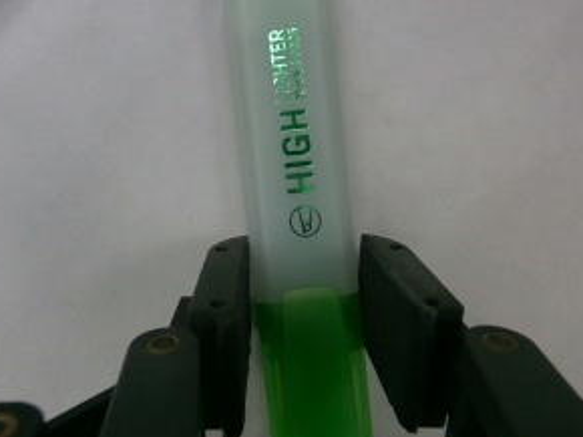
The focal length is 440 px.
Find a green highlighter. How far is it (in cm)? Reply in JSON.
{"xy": [288, 113], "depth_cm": 8.7}
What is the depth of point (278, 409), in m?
0.089
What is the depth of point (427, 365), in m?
0.069
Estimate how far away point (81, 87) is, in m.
0.114
